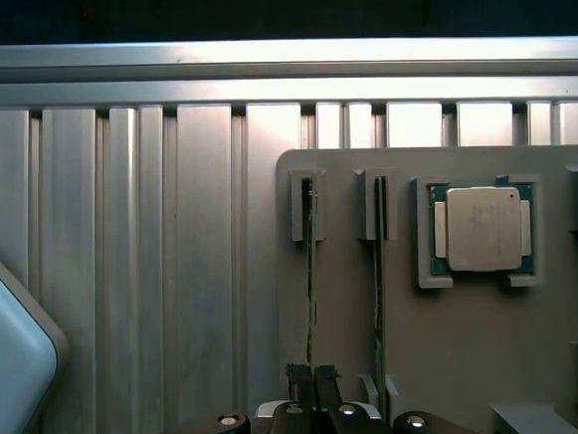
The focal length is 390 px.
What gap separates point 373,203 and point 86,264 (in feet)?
0.543

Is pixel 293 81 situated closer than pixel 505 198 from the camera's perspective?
No

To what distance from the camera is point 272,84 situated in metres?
0.225

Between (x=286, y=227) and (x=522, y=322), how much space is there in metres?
0.137

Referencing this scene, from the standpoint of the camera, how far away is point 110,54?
0.747ft

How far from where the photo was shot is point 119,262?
225mm

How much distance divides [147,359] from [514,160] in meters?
0.233

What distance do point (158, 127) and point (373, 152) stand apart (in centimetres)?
12.3

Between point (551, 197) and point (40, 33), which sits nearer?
point (551, 197)

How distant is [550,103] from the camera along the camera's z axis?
0.219 m

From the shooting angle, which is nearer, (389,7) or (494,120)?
(494,120)

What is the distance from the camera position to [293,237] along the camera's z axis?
191 mm

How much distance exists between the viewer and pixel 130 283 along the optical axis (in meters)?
0.224

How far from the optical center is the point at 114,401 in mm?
221

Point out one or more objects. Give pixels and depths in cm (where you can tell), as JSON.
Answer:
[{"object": "grey holder", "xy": [454, 351], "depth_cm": 20.6}, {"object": "processor chip", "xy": [479, 230], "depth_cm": 19.5}, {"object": "ram", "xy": [311, 271]}]

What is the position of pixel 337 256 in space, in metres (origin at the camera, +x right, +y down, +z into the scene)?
(0.026, 0.021, 0.211)

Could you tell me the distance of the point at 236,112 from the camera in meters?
0.229

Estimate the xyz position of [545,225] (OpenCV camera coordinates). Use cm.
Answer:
(13.9, 0.5, 20.8)
